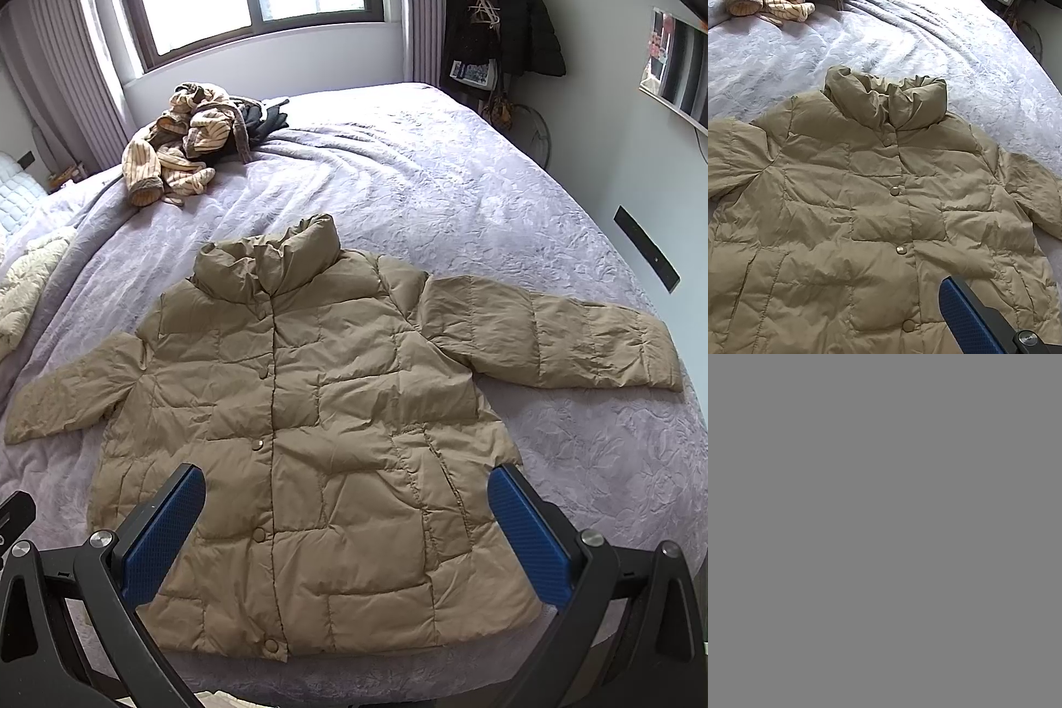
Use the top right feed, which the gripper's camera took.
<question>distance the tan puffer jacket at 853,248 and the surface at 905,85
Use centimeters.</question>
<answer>approx 38.3cm</answer>
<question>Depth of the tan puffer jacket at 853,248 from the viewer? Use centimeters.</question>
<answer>The camera is 38.2cm from the tan puffer jacket at 853,248.</answer>
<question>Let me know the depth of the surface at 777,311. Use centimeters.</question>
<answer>I'd estimate 30.7cm.</answer>
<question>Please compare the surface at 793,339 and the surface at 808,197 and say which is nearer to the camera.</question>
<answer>I'd say the surface at 793,339.</answer>
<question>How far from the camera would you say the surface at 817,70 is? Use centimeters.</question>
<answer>63.8cm, roughly.</answer>
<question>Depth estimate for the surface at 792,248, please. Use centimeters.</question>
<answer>Depth: 37.3cm.</answer>
